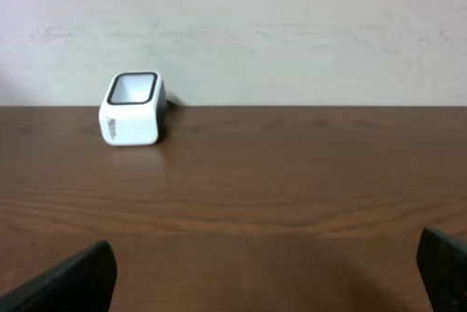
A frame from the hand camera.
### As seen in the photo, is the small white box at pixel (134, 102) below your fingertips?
no

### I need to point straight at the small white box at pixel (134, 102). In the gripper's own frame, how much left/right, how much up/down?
left 19.2 cm, then down 5.1 cm

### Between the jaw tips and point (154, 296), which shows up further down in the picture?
point (154, 296)

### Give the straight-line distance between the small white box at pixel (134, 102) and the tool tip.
42.5 cm

